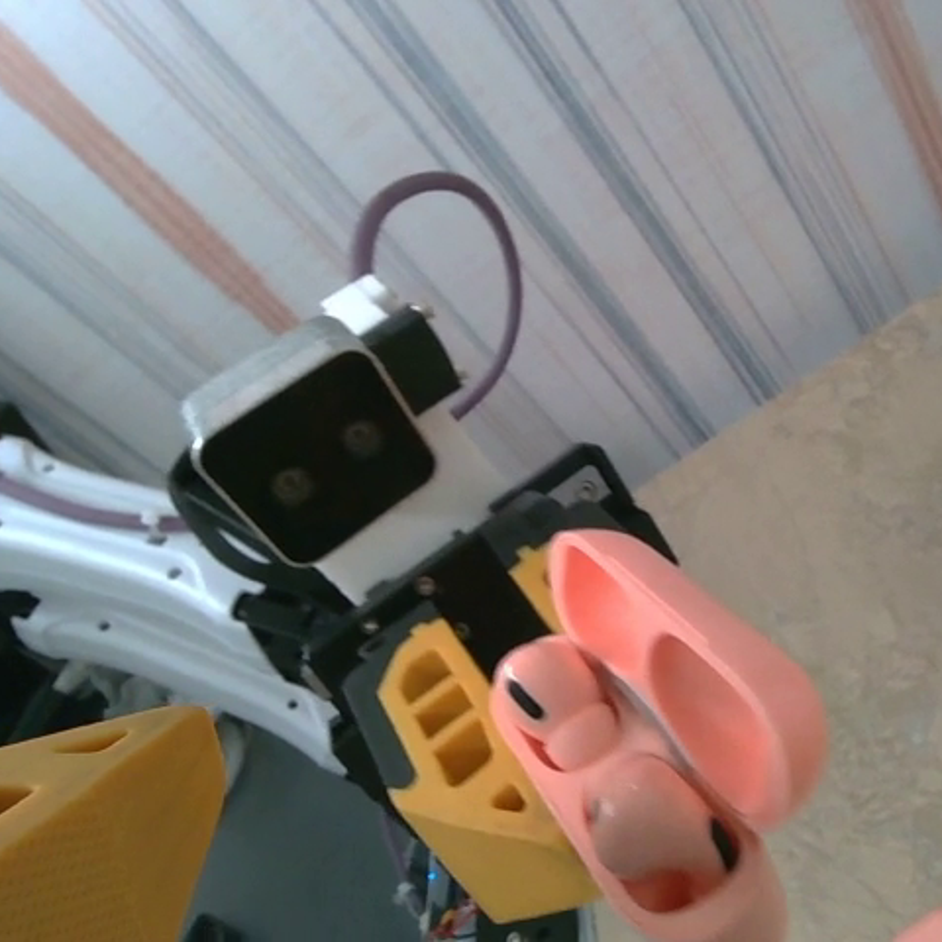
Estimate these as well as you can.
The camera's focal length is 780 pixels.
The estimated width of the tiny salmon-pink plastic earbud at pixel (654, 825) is 18mm.
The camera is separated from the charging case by 105mm.
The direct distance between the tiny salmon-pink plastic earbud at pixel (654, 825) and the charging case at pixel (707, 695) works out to 18mm.
